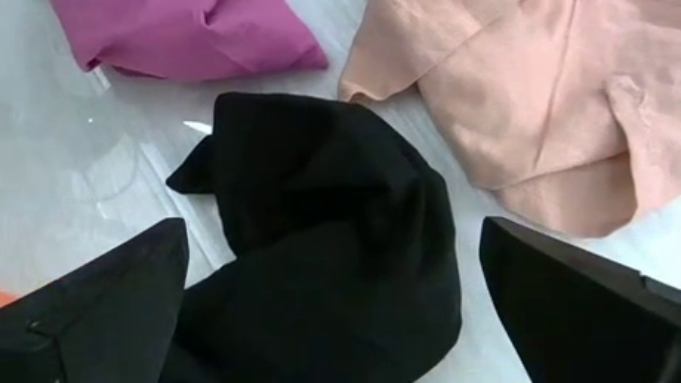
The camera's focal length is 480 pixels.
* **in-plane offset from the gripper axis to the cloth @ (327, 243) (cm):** right by 0.8 and down by 7.0
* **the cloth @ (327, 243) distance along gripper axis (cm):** 11.5
